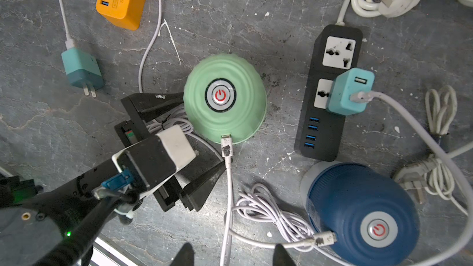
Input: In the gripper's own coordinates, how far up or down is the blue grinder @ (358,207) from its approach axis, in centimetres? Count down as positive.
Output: 3.6
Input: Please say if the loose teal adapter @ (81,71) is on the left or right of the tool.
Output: left
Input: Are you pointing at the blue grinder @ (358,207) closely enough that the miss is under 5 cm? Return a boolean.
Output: false
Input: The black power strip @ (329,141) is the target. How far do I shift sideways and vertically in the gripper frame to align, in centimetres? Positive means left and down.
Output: -11.8, 2.4
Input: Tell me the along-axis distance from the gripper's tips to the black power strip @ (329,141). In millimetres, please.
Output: 161
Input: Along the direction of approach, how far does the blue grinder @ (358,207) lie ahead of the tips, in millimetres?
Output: 66
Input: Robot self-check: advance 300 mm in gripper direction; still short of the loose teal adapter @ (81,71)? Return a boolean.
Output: false
